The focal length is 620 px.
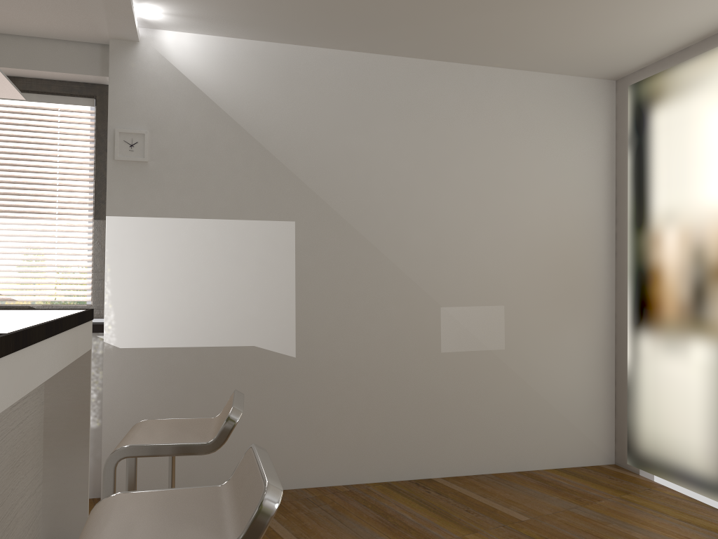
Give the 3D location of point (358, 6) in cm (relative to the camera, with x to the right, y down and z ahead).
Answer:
(0, -141, 333)

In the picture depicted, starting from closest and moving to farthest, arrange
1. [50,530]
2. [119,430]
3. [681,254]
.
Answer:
[50,530] < [119,430] < [681,254]

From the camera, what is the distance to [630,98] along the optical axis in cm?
431

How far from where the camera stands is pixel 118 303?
3.58 metres

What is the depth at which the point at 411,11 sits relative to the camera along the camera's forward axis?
338 cm

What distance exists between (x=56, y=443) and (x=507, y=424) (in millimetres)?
2761

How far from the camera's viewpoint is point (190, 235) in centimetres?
369

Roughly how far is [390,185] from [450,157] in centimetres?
47

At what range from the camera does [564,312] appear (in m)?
4.35

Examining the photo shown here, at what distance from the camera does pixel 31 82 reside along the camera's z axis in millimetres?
3723

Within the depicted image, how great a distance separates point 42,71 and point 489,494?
3636 mm

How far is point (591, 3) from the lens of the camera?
327 centimetres

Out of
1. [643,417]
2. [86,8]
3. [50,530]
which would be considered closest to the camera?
[50,530]

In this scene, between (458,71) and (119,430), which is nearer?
(119,430)

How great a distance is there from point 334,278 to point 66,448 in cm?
175

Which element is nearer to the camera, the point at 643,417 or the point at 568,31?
the point at 568,31

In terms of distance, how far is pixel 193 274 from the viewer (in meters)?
3.69

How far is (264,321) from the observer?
150 inches

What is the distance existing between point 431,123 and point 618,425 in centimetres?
249

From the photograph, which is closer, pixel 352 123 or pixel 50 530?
pixel 50 530

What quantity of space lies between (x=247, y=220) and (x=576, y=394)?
2559 mm

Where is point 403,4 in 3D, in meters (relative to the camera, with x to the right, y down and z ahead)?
(0.24, -1.40, 3.30)

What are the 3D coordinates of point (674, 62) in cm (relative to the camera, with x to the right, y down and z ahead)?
(200, -131, 395)
